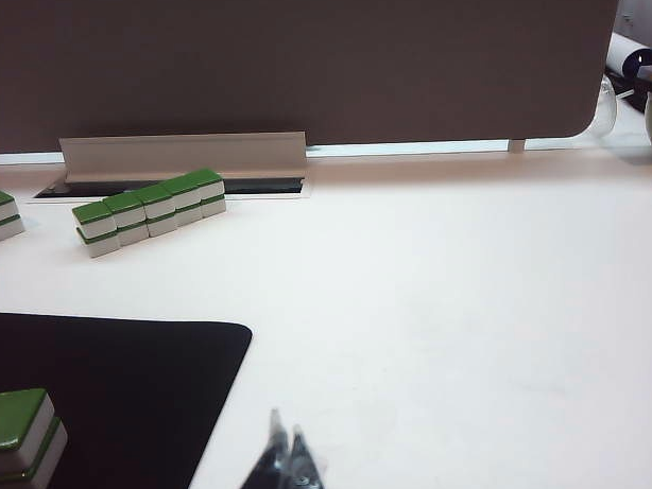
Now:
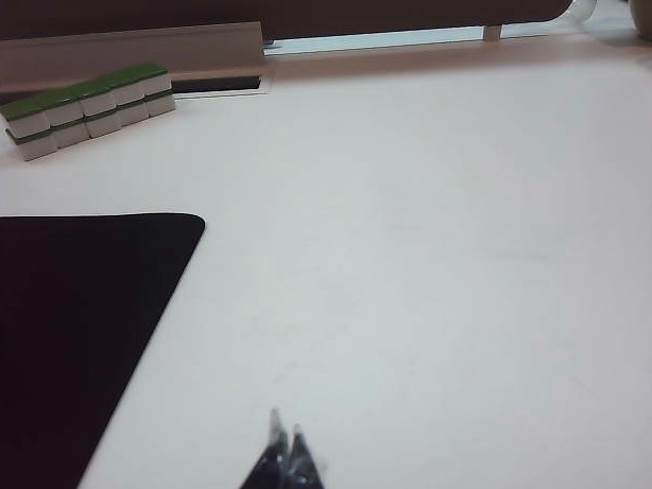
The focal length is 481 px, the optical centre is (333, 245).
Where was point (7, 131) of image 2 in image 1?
[78, 229]
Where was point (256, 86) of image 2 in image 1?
[299, 189]
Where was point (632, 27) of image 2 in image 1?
[649, 144]
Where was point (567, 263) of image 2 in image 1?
[587, 399]
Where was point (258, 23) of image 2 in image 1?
[303, 133]
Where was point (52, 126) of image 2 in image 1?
[118, 228]
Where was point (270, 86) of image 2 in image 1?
[311, 190]
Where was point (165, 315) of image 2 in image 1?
[216, 429]
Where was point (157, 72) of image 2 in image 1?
[213, 180]
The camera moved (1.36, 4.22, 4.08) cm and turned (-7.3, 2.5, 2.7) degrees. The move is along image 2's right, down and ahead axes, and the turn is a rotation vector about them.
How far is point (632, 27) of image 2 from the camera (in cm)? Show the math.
In image 1: (649, 144)
Lens distortion: small
Corrected for the turn = (649, 144) rotated by (7.3, -2.5, -2.7) degrees = (624, 67)
Shift in y = 67 - 27 = 40 px
Pixels from centre = 67 - 245 = -178 px
Depth = (focal length · move down - pixels from centre · move ahead) / shift = (481 · 4.22 - (-178) · 4.08) / 40 = (2029.82 - (-726.24)) / 40 = 2756.06 / 40 = 68.9 cm
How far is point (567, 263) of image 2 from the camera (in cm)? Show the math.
In image 1: (587, 399)
Lens distortion: small
Corrected for the turn = (587, 399) rotated by (7.3, -2.5, -2.7) degrees = (559, 320)
Shift in y = 320 - 263 = 57 px
Pixels from centre = 320 - 245 = 75 px
Depth = (focal length · move down - pixels from centre · move ahead) / shift = (481 · 4.22 - 75 · 4.08) / 57 = (2029.82 - 306) / 57 = 1723.82 / 57 = 30.2 cm
